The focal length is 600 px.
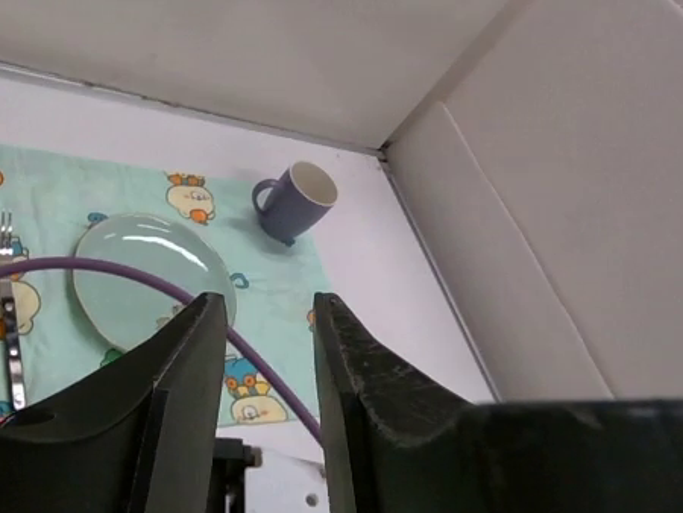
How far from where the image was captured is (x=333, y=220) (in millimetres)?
965

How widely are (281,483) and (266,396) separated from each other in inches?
14.97

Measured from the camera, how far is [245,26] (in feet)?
2.754

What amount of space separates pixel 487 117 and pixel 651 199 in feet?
1.037

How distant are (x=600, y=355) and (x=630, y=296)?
99 millimetres

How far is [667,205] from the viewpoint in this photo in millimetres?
854

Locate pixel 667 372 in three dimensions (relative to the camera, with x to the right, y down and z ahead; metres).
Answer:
(0.442, 0.158, 0.850)

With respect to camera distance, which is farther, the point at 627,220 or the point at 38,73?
the point at 627,220

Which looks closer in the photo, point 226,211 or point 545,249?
point 226,211

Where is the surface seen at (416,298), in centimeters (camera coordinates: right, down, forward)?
(12.1, 6.8, 98.8)

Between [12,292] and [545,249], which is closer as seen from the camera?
[12,292]

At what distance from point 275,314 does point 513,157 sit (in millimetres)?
518

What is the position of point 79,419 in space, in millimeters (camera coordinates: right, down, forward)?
(-31, 20, 69)

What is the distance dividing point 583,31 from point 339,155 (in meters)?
0.441

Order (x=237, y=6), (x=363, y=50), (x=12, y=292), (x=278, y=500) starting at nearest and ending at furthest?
1. (x=278, y=500)
2. (x=12, y=292)
3. (x=237, y=6)
4. (x=363, y=50)

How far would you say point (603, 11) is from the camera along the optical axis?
0.921m

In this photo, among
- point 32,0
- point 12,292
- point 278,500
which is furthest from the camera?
point 32,0

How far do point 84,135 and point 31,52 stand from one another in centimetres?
13.5

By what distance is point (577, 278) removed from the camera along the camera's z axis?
0.945m

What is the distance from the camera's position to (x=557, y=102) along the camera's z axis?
3.197 feet

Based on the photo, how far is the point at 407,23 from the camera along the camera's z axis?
0.960 m

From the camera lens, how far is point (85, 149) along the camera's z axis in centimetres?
72.7

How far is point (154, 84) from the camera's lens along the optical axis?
33.90 inches
